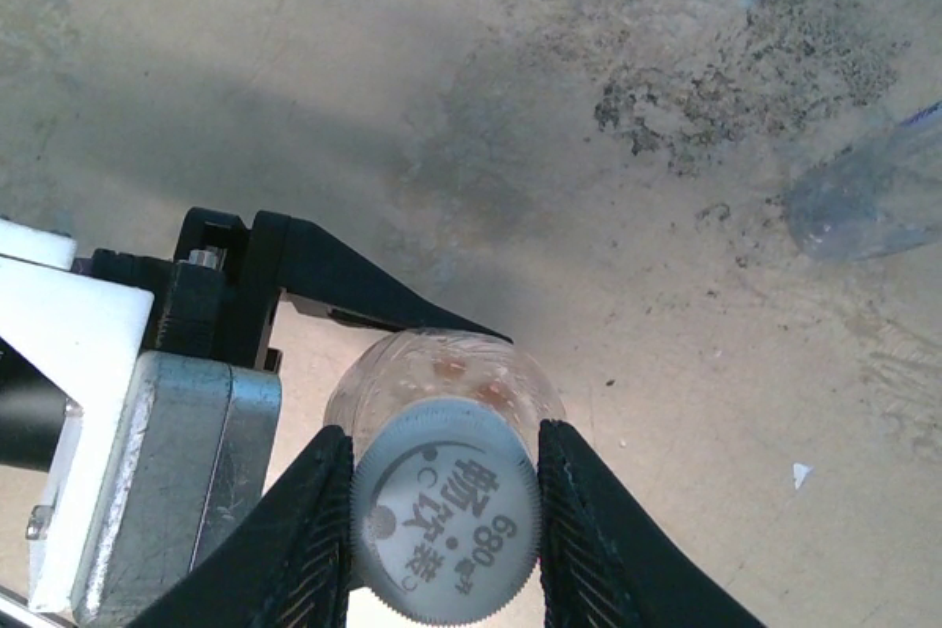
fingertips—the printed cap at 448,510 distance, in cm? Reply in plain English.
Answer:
The printed cap at 448,510 is located 0.8 centimetres from the end effector's fingertips.
